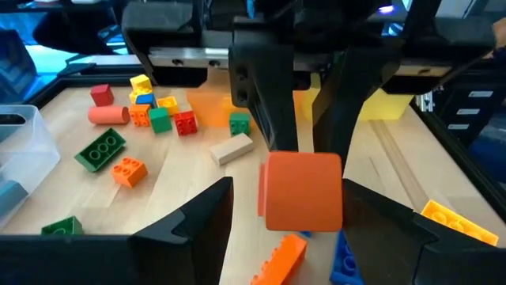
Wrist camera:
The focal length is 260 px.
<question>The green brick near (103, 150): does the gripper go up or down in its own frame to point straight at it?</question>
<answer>down</answer>
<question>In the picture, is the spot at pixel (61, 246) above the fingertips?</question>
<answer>no</answer>
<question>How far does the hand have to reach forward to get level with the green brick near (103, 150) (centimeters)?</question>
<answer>about 25.3cm</answer>
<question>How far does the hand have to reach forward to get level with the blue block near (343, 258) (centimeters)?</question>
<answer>about 9.6cm</answer>
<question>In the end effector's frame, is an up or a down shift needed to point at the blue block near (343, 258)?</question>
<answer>down</answer>
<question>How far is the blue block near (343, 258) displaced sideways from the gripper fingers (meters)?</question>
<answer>right 0.074m</answer>
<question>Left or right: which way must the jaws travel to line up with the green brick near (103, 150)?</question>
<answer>left</answer>
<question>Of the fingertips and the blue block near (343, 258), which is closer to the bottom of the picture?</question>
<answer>the blue block near (343, 258)</answer>
